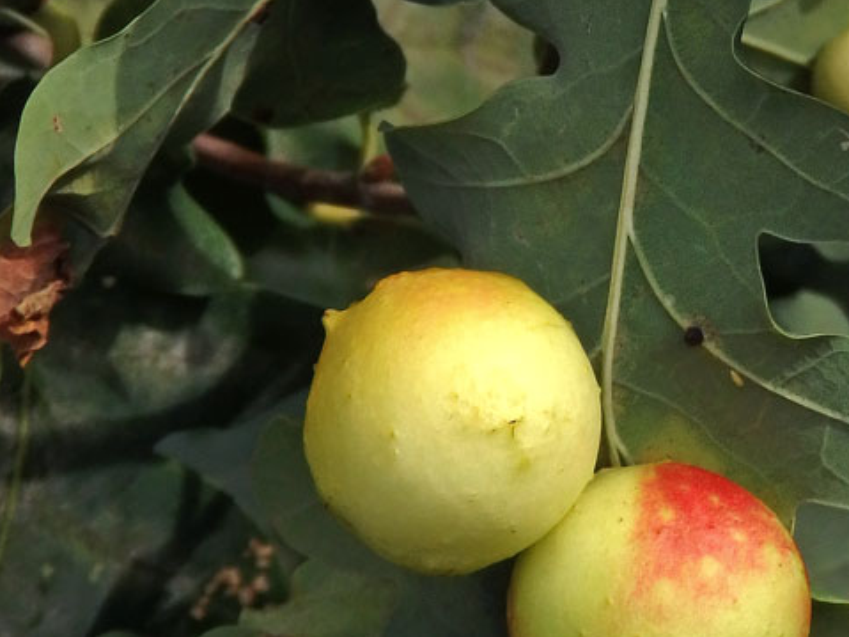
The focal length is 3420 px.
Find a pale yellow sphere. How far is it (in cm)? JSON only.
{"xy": [660, 613], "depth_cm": 21.5}
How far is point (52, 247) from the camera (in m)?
0.227
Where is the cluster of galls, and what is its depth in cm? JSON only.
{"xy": [580, 538], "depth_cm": 22.0}
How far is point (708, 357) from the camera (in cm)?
22.9
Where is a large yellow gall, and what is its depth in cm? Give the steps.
Pixel: (451, 417)
Edges: (431, 570), (470, 268)
Size in pixels = sqrt((470 - 431)^2 + (570 - 268)^2) = 305 px
True size: about 1.9 cm
Distance from the camera = focal length * true size / size in pixels = 3420 * 1.9 / 305 = 21.3 cm
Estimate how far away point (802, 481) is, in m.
0.229
